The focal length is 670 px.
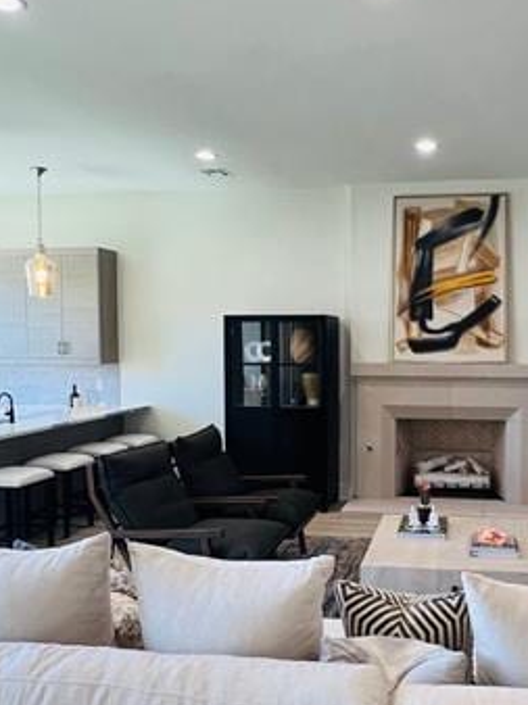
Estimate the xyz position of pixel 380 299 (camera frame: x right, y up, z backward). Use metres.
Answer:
(1.04, 0.45, -5.74)

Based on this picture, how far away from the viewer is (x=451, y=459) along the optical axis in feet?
18.9

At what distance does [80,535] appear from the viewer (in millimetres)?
5529

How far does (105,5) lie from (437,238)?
11.0ft

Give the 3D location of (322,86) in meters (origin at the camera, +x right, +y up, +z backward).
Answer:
(0.35, 1.44, -3.70)

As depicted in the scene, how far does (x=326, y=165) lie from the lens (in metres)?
5.30

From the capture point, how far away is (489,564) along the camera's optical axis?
301 centimetres

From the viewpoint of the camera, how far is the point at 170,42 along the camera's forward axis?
333 centimetres

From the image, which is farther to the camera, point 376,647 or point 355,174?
point 355,174

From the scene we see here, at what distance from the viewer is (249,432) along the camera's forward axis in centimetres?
585

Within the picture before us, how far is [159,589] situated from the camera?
64.7 inches

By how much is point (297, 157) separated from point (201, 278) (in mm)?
1800

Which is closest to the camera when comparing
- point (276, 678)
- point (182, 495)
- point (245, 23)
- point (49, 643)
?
point (276, 678)

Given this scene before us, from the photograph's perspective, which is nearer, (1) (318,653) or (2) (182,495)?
(1) (318,653)

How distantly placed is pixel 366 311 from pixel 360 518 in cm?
175

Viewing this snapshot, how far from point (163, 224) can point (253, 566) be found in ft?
17.6

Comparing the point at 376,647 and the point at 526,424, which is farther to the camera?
the point at 526,424

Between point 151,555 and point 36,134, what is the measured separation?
396cm

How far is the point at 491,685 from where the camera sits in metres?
1.34

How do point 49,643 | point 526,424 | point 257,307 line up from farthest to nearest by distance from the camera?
1. point 257,307
2. point 526,424
3. point 49,643

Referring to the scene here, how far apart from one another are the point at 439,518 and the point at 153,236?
160 inches

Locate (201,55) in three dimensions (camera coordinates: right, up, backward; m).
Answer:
(-0.27, 1.44, -3.45)

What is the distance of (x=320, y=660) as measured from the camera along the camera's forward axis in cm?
152
